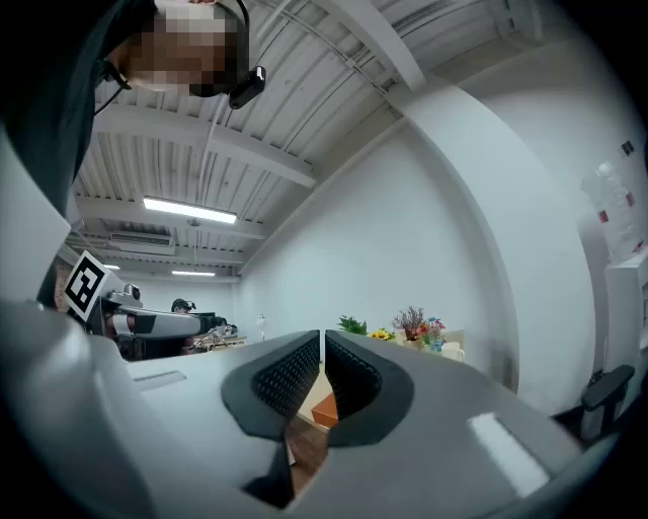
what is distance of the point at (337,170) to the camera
5.8 ft

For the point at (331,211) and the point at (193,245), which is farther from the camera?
the point at (193,245)

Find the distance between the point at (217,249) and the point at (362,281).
13.7 ft

